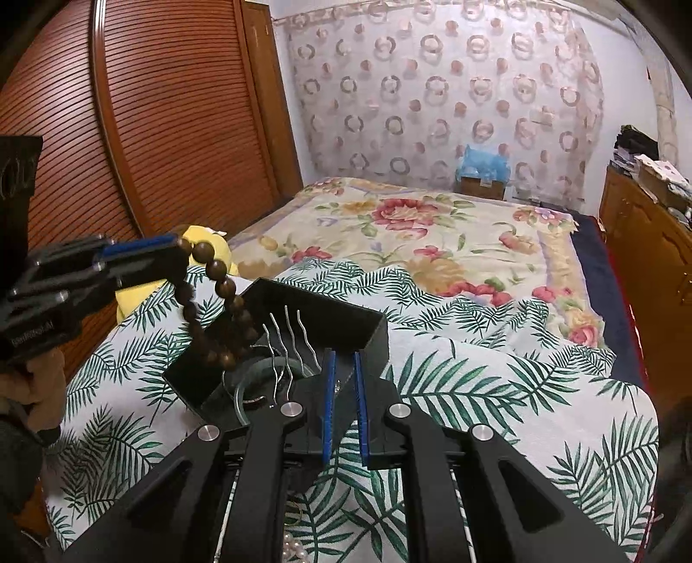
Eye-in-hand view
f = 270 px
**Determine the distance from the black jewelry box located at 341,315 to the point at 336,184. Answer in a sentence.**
The straight-line distance between the black jewelry box located at 341,315 and the point at 336,184 is 1.22m.

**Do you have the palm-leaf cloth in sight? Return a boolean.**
true

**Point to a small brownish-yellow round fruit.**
The camera can't see the small brownish-yellow round fruit from here.

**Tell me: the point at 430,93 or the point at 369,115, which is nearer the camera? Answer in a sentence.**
Between the point at 430,93 and the point at 369,115, the one that comes first in depth is the point at 430,93.

